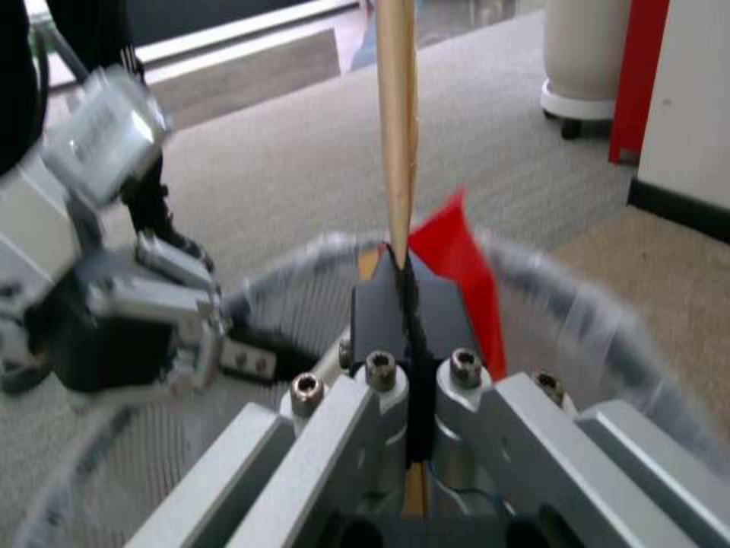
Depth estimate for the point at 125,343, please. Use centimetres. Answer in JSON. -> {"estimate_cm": 15.1}
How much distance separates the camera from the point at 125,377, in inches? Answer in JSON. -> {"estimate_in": 6.0}
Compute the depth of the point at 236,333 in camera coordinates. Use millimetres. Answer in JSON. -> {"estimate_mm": 187}
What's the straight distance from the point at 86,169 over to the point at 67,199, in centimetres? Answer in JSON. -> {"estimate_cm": 1.3}
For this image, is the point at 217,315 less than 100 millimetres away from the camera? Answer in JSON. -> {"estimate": false}
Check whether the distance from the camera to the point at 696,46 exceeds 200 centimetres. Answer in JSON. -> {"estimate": false}
